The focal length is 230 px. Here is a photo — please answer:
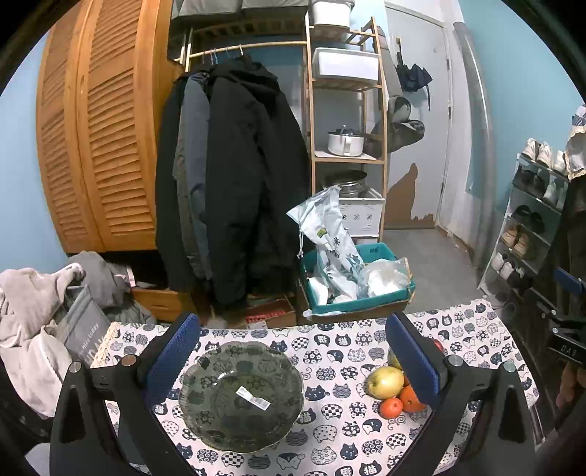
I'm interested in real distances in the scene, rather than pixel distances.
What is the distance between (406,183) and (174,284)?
1.730 m

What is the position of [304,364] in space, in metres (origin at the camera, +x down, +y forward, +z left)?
(0.243, 0.418, -0.026)

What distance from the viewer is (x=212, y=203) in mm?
555

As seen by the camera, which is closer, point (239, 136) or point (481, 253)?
point (239, 136)

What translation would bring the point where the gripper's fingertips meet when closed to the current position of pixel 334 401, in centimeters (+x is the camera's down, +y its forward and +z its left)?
(25.5, 21.4, -8.1)

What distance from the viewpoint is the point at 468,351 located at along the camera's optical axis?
39.8 centimetres

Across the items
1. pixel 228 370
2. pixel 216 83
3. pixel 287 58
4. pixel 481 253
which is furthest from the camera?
pixel 481 253

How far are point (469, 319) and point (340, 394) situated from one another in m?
0.439

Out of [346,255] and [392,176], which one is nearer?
[346,255]

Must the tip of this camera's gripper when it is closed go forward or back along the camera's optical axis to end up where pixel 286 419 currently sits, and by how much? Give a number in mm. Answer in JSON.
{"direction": "forward", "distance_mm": 187}

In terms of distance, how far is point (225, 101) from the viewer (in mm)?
492

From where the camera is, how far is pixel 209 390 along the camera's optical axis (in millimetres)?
383

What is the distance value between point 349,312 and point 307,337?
0.665 ft

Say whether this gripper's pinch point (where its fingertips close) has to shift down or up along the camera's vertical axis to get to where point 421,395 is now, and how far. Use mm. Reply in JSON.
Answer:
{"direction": "down", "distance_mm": 25}

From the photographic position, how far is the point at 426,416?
291 millimetres

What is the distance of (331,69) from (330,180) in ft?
1.564

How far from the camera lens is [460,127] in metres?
1.222

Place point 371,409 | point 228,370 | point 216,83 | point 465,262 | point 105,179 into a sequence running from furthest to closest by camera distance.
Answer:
point 465,262, point 105,179, point 216,83, point 228,370, point 371,409

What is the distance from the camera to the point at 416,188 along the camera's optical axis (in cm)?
161.4

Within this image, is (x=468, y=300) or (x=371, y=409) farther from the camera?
(x=468, y=300)

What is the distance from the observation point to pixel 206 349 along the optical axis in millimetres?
459

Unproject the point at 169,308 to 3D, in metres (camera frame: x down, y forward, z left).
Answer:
(0.271, 0.868, 0.543)

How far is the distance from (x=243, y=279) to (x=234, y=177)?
312 millimetres

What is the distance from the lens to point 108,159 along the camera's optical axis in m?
0.542

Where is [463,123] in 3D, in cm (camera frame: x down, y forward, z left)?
(-97.7, 118.5, -136.5)

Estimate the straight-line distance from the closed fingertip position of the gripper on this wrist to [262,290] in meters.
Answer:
0.875

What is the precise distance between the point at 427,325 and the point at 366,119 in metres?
0.919
